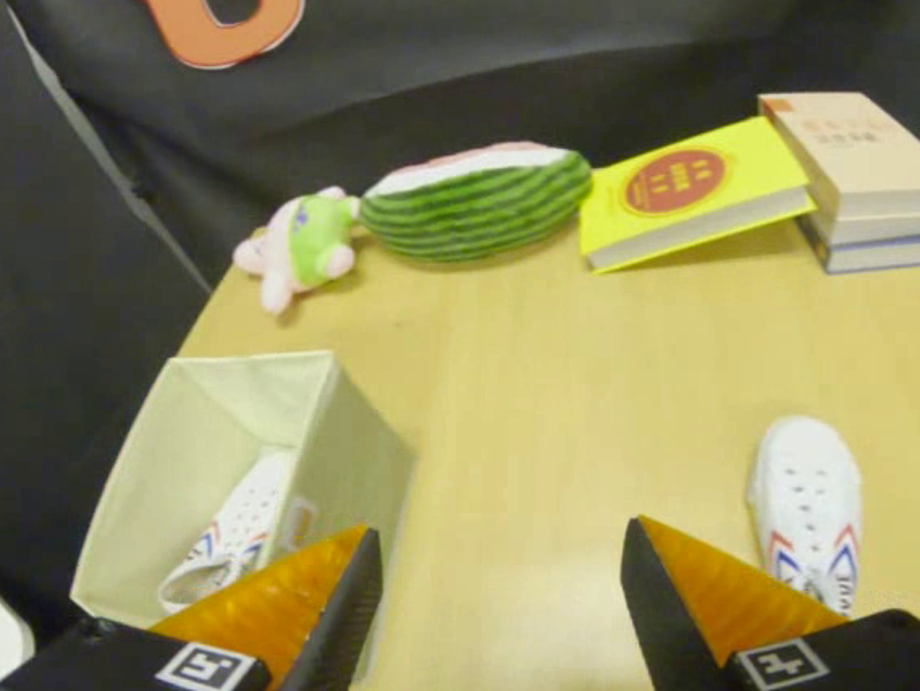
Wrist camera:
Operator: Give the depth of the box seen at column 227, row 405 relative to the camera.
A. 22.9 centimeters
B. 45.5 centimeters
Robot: B
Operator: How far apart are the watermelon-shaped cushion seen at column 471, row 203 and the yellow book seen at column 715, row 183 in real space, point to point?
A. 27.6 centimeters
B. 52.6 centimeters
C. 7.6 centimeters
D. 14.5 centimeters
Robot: A
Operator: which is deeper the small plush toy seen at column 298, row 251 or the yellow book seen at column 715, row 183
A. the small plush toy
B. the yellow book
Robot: A
